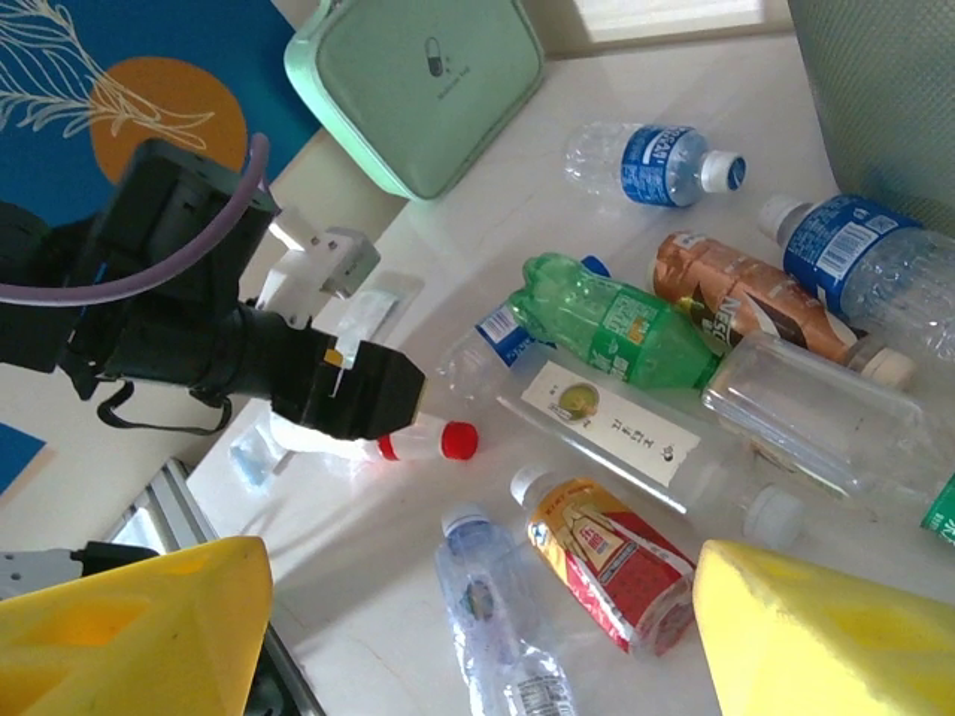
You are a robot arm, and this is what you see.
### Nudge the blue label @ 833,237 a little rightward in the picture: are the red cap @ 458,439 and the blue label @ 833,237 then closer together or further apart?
Further apart

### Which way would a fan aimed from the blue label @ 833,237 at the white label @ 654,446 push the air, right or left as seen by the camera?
Left

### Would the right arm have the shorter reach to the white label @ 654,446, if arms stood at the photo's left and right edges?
Yes

